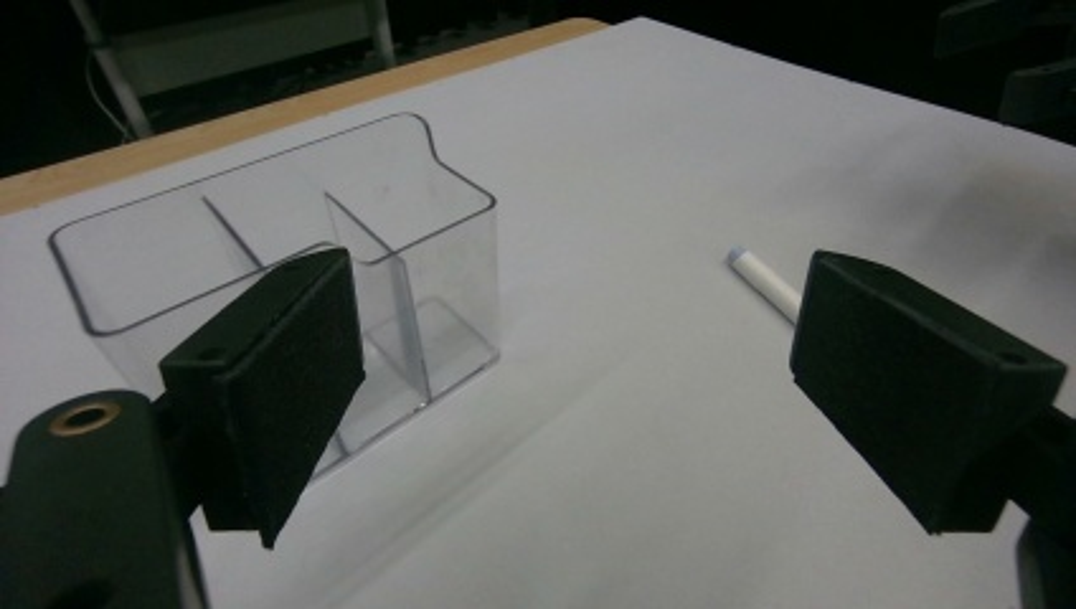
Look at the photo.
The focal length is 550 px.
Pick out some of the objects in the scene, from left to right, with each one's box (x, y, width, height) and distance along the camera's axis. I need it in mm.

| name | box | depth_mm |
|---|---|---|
| clear plastic organizer | [51, 114, 446, 355] | 187 |
| white marker | [728, 246, 74, 79] | 303 |

